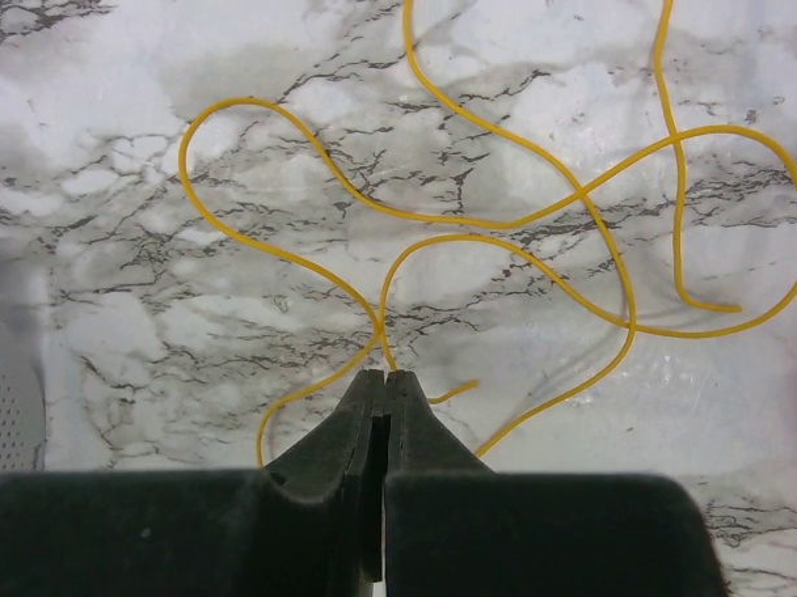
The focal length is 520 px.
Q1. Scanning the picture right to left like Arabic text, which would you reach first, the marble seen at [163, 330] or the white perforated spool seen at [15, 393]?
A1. the marble

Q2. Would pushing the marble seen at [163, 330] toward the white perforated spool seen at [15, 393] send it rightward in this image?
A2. no

